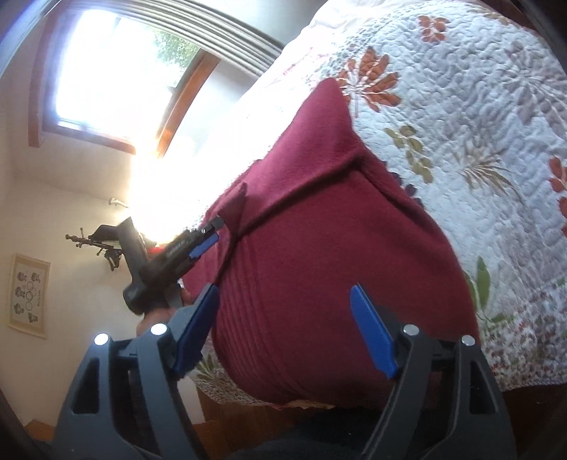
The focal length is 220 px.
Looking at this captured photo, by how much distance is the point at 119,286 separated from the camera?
1.899 m

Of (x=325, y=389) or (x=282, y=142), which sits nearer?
(x=325, y=389)

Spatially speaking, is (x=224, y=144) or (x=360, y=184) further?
(x=224, y=144)

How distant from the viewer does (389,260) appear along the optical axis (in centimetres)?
19.6

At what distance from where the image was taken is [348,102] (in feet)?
0.884

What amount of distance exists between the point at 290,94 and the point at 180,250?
801mm

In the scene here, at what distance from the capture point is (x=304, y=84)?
691 mm

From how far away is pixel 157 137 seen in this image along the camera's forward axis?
1.893 metres

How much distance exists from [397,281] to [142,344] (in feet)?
0.673

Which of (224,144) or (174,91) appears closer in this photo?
(224,144)

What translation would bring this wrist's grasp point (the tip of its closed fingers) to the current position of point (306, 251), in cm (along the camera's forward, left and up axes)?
(12.6, -2.5, 1.3)

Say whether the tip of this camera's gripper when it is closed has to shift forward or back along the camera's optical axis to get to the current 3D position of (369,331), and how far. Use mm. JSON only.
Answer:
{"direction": "back", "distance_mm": 37}

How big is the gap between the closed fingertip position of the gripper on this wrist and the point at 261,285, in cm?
17.4

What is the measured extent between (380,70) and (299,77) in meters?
0.609

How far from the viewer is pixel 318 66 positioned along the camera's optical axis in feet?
2.080

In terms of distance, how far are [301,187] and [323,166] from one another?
37 millimetres

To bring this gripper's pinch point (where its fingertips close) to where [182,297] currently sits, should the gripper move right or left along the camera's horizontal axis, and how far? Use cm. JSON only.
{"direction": "left", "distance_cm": 13.2}

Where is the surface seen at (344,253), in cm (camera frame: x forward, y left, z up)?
(22.5, -6.4, -2.3)

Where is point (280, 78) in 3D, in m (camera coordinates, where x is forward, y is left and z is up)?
(0.842, 0.023, 0.728)

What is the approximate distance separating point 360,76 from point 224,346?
21.89 inches

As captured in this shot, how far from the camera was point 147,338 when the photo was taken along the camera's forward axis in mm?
67

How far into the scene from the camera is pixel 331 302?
0.223 metres

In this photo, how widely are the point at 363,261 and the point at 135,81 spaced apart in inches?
92.14

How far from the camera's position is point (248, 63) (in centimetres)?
130.0

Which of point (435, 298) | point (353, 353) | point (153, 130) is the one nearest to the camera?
point (435, 298)

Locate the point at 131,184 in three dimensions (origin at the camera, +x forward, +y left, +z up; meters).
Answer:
(2.158, 1.901, 0.581)

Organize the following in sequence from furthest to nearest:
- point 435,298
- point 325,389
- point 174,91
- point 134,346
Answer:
point 174,91
point 325,389
point 435,298
point 134,346
